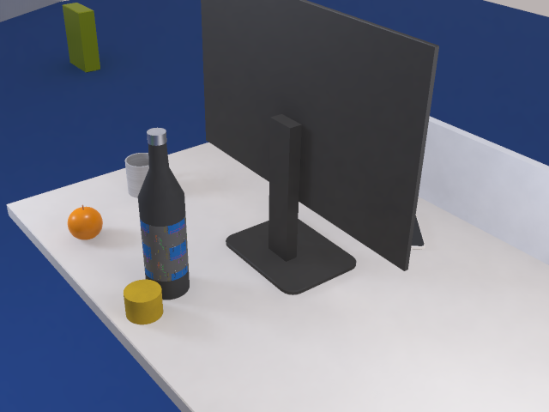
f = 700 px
Kindly provide the distance between the monitor at [318, 130] and the spot at pixel [322, 246].
a) 0.285 meters b) 0.619 meters c) 0.912 meters d) 0.420 meters
=> a
Kindly provide the distance between the spot at pixel [155, 260] and the bottle at [163, 221].
a) 0.132 meters b) 0.047 meters c) 0.028 meters d) 0.079 meters
=> d
Kindly provide the distance between the spot at pixel [244, 234] and the cylinder at [143, 301].
a) 0.441 meters b) 0.303 meters
=> b
Kindly provide the distance between the spot at pixel [405, 365] and the spot at pixel [425, 49].
a) 0.482 meters b) 5.038 meters c) 1.054 meters d) 2.304 meters
=> a
